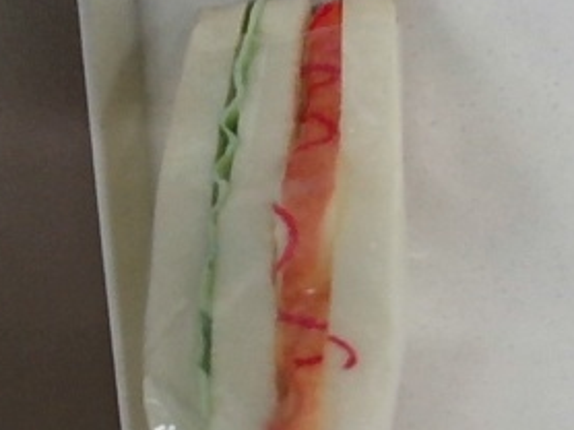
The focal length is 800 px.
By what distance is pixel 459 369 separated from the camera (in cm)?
22.0

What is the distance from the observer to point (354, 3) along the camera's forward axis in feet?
0.614

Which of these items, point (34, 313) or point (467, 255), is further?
point (34, 313)

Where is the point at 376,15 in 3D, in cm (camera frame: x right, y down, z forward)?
(2.1, -4.5, 18.5)

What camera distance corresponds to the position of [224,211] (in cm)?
16.3

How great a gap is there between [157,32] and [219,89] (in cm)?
2.9

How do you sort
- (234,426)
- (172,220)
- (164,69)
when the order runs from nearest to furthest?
1. (234,426)
2. (172,220)
3. (164,69)

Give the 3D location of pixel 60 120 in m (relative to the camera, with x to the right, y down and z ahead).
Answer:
(-0.058, -0.024, 0.214)

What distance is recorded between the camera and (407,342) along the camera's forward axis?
0.718 ft

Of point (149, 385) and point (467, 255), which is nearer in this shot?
point (149, 385)

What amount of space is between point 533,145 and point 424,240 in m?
0.037

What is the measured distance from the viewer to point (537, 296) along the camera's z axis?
0.687ft

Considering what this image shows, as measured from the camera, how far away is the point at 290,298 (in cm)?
14.9

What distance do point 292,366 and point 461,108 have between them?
0.285 ft

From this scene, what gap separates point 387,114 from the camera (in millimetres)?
171

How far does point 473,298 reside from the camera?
212 mm

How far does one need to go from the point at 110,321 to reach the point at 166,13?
8.8cm

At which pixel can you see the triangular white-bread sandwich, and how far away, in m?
(275, 329), 0.147 m
